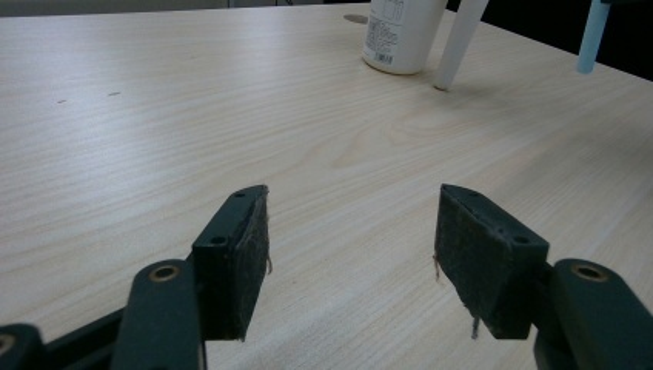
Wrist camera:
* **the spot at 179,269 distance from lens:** 2.6 in
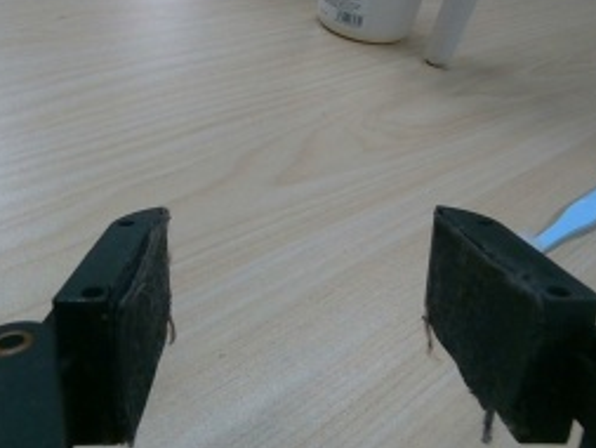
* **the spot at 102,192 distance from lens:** 8.2 in
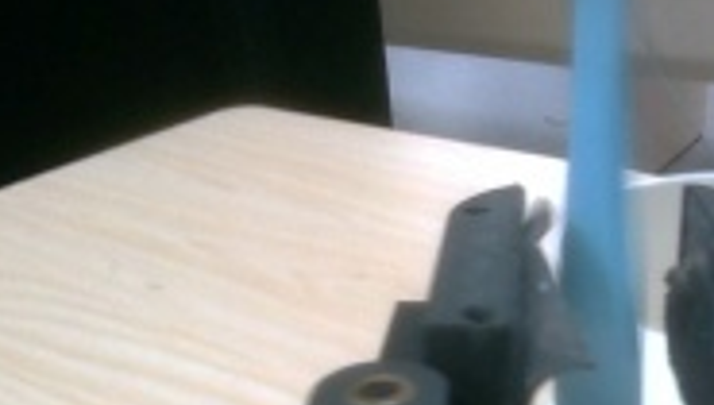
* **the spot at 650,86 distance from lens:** 53.8 in
